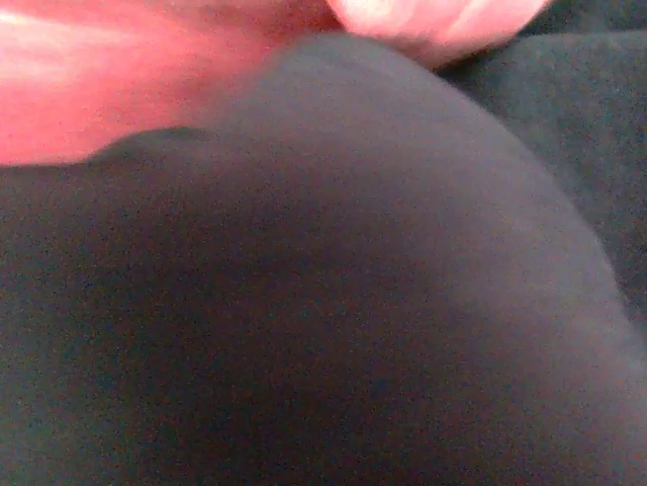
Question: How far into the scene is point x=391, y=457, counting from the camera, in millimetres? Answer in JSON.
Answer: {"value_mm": 30}

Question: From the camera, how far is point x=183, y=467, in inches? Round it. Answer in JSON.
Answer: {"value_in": 1}

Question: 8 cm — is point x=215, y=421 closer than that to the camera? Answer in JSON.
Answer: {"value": true}

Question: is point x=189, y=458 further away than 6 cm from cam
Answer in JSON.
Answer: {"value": false}

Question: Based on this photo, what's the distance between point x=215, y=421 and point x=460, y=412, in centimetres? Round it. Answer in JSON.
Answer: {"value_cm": 2}

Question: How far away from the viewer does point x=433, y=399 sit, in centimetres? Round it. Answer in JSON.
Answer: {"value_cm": 3}

